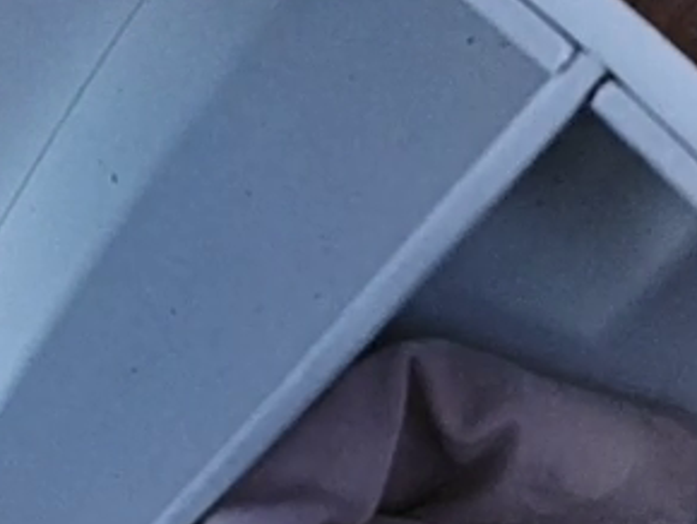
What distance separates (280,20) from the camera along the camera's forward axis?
109 mm

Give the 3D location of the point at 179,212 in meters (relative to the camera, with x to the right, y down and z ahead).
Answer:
(-0.025, -0.007, 0.118)

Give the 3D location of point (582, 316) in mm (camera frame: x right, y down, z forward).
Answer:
(31, 7, 105)

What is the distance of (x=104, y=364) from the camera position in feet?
0.418

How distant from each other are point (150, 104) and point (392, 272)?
2.53 inches

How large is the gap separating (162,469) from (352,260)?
0.159 ft

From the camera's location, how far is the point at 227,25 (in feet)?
0.364

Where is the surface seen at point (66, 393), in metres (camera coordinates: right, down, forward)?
(-0.047, 0.022, 0.131)

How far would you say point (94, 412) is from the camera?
0.426 ft

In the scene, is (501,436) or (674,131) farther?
(501,436)

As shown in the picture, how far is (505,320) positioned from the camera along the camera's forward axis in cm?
10.8

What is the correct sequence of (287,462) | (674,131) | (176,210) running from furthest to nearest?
(176,210)
(287,462)
(674,131)

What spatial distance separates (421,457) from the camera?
0.318ft

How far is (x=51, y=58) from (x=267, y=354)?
53mm

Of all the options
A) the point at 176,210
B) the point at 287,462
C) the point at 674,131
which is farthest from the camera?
the point at 176,210

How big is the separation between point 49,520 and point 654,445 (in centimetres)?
10.5

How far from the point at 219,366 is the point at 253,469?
0.037 metres

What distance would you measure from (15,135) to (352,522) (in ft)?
0.239

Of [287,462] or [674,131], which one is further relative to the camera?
[287,462]

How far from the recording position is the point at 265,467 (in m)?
0.086

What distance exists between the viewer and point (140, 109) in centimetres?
11.7

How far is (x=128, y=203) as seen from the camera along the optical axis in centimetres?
12.0
